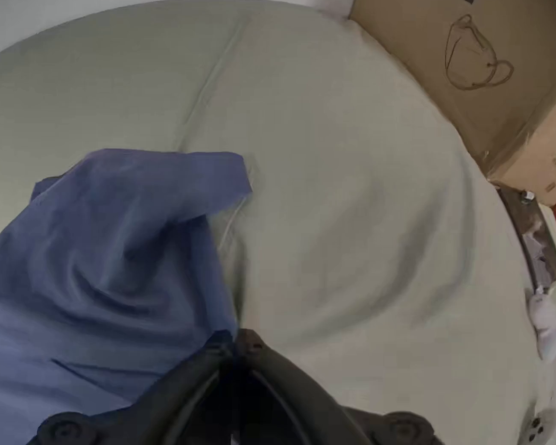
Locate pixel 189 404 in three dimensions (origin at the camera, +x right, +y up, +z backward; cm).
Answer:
(-2.4, -5.4, -5.5)

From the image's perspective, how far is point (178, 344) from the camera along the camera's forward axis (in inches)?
3.87

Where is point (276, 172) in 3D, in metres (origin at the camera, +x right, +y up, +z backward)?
(0.000, 0.034, -0.165)

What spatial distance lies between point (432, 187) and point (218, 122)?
0.201 meters

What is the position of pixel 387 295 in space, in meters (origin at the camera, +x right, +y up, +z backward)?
(0.072, -0.045, -0.142)

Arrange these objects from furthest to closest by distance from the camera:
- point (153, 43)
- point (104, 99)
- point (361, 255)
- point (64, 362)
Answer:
1. point (153, 43)
2. point (104, 99)
3. point (361, 255)
4. point (64, 362)

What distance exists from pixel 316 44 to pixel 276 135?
0.829 ft

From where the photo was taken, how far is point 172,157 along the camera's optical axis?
0.128m

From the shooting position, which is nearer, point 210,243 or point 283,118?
point 210,243

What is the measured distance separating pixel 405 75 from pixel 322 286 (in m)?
0.410

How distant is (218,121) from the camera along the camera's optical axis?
0.179 meters

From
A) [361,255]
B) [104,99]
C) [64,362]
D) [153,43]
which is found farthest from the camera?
[153,43]

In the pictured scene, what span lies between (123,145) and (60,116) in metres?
0.103

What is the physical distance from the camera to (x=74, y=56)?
0.213m

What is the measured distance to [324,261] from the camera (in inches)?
5.61

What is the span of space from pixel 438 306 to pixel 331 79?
0.827 feet

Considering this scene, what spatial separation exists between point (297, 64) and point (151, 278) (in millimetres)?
281

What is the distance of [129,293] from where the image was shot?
0.098 m

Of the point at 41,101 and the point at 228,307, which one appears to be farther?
the point at 41,101

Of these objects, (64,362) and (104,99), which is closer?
(64,362)

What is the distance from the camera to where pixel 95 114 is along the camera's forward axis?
0.529ft

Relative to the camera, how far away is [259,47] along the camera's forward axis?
0.266 metres

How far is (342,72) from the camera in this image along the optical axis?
0.894ft
